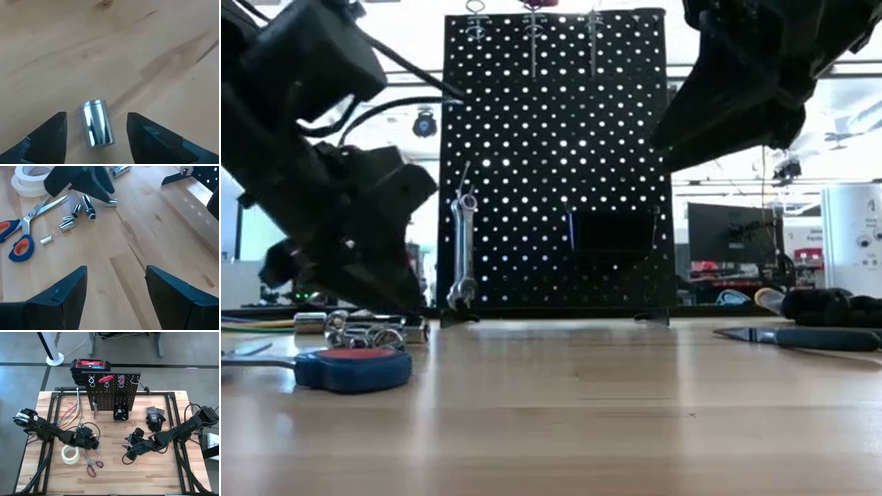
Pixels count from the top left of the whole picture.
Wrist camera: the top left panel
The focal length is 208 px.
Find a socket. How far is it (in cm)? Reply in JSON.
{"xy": [96, 124], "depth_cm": 11.7}
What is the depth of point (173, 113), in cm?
14.2
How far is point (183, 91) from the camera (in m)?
0.15
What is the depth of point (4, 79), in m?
0.13
